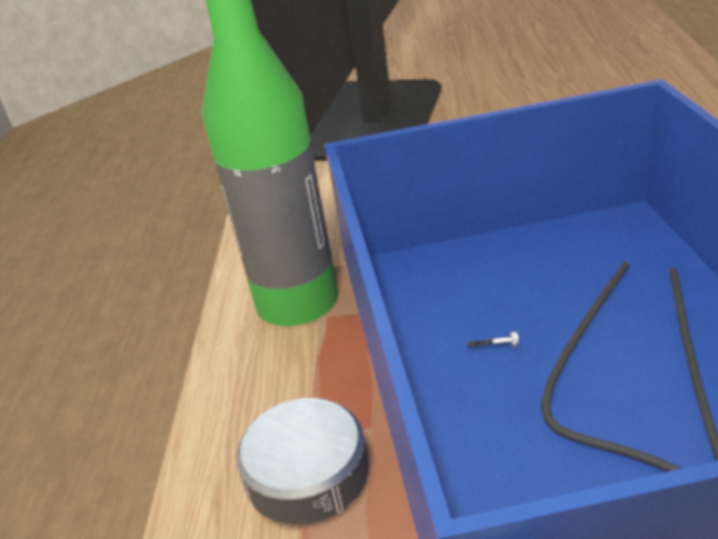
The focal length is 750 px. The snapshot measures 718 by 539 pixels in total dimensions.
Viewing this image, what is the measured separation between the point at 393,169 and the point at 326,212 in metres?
0.151

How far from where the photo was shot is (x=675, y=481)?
0.323 m

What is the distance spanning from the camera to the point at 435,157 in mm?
658

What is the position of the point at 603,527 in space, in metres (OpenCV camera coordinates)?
(0.109, 0.115, 0.330)

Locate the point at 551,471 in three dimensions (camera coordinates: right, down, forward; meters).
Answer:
(0.124, 0.129, 0.478)

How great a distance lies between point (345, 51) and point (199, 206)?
5.905 feet

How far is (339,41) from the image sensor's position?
2.762 ft

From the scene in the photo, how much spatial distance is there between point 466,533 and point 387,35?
1032 millimetres

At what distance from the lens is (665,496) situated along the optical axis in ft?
1.064

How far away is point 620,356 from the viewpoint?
1.819 feet

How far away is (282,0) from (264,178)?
0.701 ft

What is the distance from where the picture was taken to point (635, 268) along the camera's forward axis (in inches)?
25.10

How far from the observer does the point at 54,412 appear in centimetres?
182.7

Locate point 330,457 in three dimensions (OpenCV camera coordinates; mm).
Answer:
(-18, 119, 470)

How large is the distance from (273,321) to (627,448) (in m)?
0.304

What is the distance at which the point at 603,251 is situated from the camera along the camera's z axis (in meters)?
0.662

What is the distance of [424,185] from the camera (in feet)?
2.204
